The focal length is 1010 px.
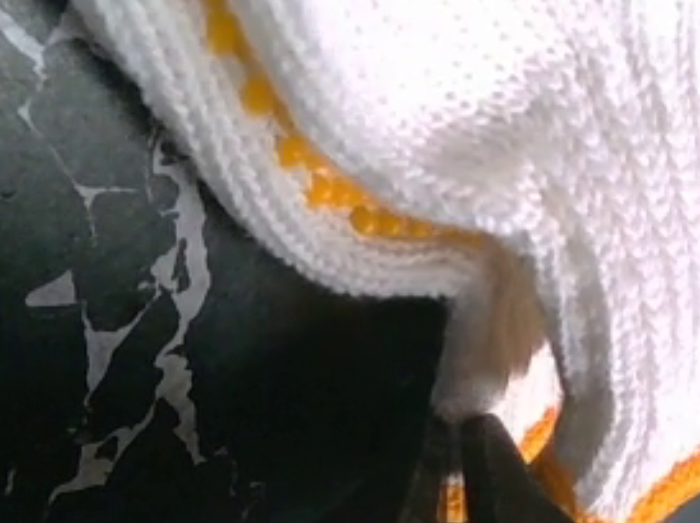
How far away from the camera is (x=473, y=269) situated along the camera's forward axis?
0.111 metres

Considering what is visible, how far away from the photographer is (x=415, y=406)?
142 millimetres

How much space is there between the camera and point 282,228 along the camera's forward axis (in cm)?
9.5

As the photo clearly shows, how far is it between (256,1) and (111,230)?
24 millimetres

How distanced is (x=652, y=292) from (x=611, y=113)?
21 millimetres

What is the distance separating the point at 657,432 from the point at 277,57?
0.214 ft

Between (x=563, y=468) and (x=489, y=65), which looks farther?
(x=563, y=468)

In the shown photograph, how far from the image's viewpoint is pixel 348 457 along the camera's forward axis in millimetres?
136

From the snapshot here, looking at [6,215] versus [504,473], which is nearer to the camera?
[6,215]

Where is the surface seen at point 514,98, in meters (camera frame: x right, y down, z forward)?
(0.016, -0.015, 0.095)

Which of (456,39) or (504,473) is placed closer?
(456,39)

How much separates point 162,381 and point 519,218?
39 mm

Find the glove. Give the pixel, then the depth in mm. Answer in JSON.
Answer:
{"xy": [678, 21], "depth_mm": 99}

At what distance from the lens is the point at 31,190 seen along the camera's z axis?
0.264ft

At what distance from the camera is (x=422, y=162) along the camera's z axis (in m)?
0.092

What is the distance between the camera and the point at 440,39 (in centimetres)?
8.8

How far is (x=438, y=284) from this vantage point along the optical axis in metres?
0.109

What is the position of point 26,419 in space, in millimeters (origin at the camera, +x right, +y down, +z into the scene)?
(-28, 14, 90)
